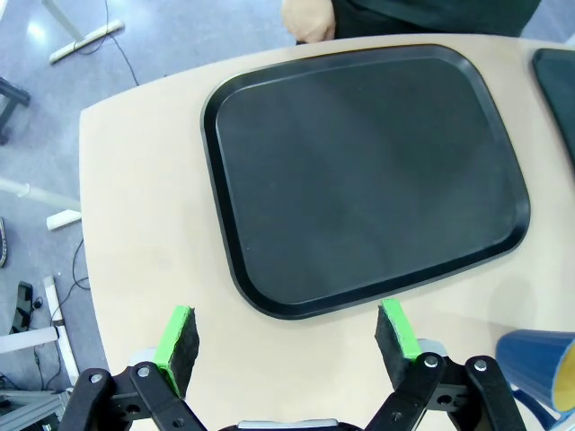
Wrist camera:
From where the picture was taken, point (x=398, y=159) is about 327 mm away.
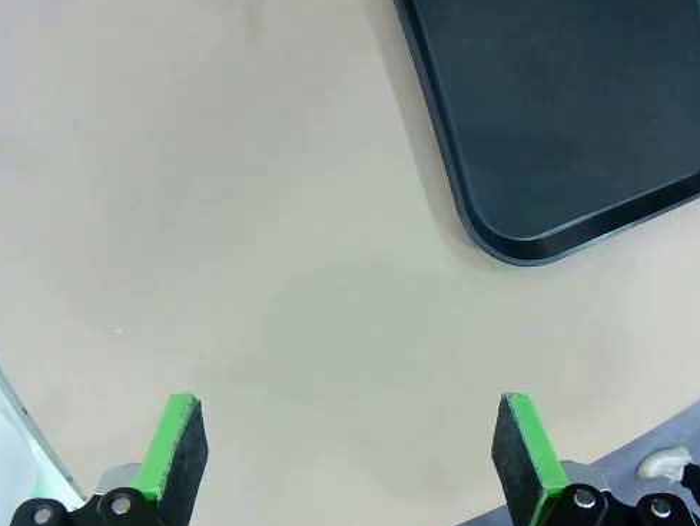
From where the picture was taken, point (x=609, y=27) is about 296 mm away.
